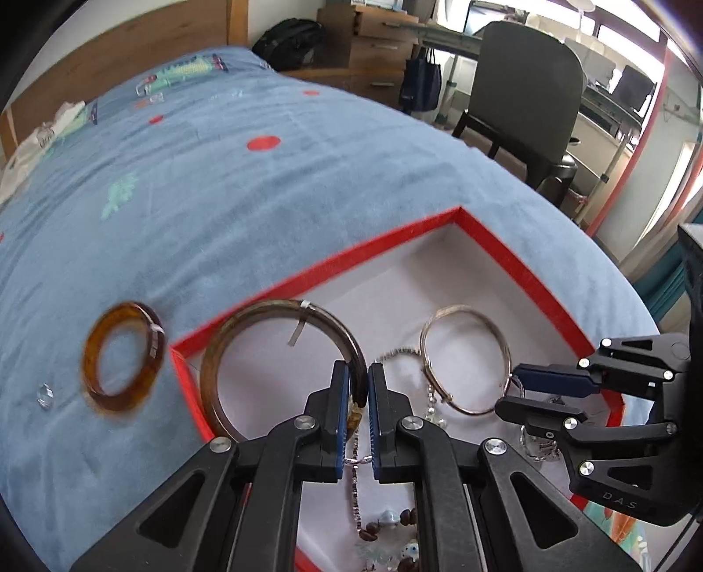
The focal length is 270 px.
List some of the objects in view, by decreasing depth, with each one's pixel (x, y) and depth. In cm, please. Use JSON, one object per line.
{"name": "white red box", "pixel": [384, 288], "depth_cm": 17.4}
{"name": "amber brown bangle", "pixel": [305, 312], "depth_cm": 11.8}

